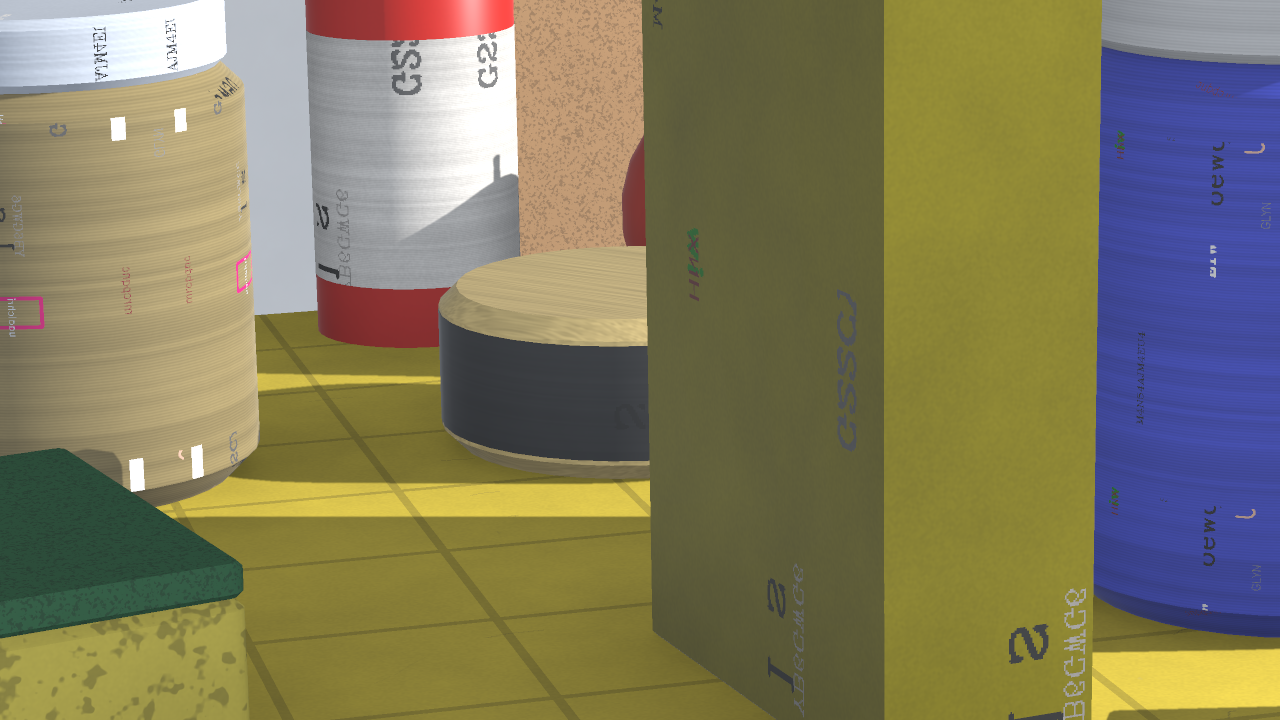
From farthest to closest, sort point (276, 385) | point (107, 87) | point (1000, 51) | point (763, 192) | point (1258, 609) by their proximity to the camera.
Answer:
point (276, 385)
point (107, 87)
point (1258, 609)
point (763, 192)
point (1000, 51)

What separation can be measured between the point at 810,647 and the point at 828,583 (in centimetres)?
1.5

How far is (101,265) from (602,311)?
10.8cm

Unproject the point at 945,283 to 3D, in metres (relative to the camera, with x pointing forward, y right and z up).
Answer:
(0.517, 0.047, 0.012)

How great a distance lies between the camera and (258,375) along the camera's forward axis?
817 mm

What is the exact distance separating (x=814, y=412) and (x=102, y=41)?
0.670 feet

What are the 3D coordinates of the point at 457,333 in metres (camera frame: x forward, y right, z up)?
(0.732, -0.040, 0.006)

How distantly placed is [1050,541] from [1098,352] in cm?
8.4

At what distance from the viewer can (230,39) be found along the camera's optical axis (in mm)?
2760

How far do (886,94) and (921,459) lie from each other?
58mm

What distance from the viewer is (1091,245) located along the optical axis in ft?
1.727

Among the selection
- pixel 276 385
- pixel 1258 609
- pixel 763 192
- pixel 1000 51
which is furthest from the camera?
pixel 276 385

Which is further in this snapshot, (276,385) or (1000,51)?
(276,385)

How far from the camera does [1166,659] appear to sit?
1.961ft

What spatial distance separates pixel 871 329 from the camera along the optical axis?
1.703ft

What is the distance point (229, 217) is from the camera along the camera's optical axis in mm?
705

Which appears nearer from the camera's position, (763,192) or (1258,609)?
(763,192)

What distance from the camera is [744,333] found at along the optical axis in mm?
564

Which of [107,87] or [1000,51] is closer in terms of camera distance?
[1000,51]

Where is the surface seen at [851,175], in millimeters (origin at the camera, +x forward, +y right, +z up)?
(520, 33, 28)

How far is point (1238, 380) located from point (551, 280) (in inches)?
7.97

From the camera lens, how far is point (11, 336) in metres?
0.682

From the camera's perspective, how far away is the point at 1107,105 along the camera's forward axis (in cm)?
60.0
